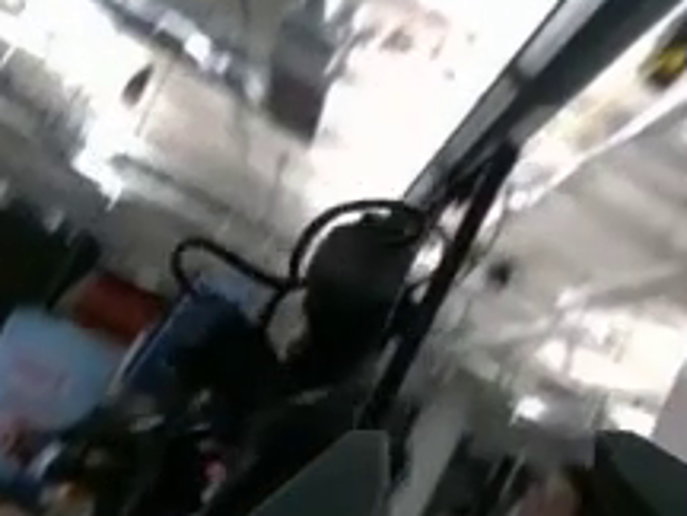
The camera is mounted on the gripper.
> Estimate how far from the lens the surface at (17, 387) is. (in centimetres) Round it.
Depth: 184 cm.
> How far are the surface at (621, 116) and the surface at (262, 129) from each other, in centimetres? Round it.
Estimated: 220 cm.
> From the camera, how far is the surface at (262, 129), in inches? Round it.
217 in.
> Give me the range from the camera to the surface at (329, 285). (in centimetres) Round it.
Somewhere near 63 cm.
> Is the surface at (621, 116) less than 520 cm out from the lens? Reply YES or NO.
YES
